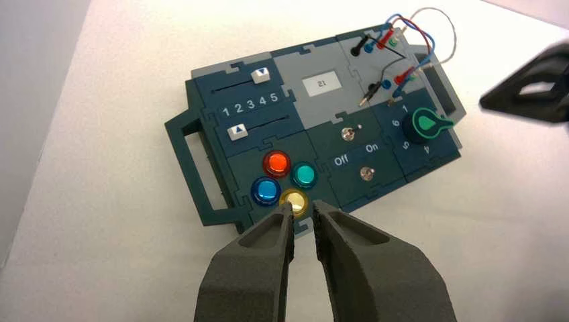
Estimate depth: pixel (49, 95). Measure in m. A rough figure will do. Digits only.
0.36
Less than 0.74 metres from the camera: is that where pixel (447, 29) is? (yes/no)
yes
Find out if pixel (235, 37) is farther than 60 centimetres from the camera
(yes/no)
no
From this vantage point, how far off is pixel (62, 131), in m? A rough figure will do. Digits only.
0.36
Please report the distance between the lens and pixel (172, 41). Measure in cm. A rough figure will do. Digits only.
43
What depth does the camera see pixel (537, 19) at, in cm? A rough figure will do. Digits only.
66
